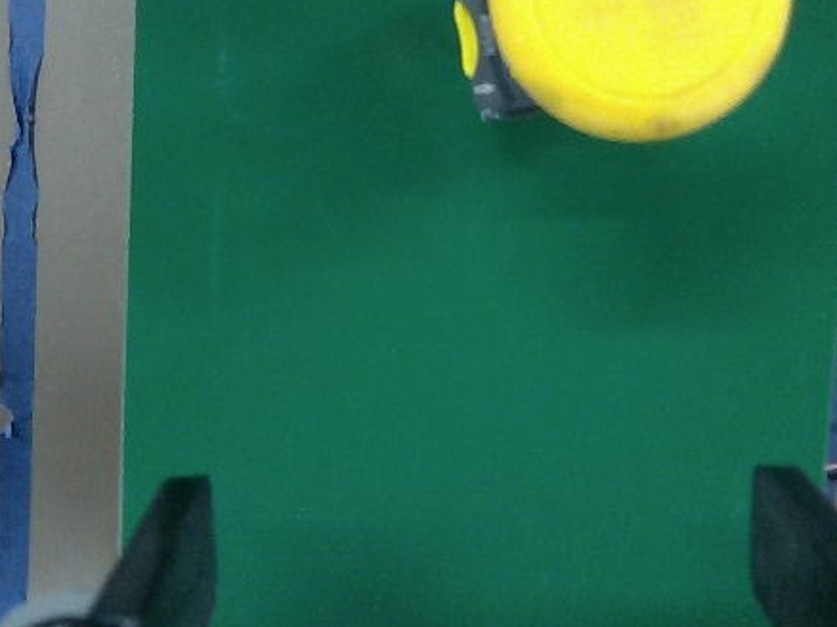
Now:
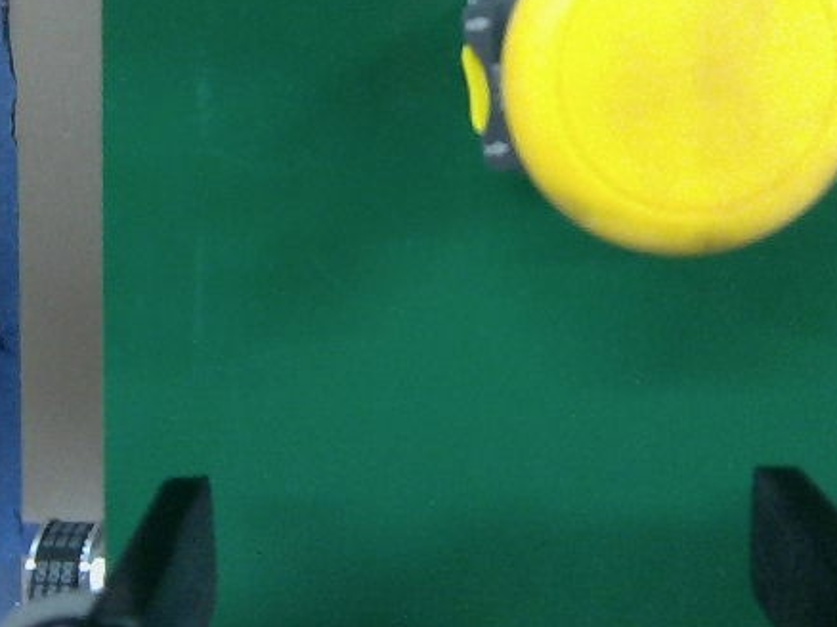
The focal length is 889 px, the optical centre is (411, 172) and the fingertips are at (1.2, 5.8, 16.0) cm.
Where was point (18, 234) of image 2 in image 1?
[34, 327]
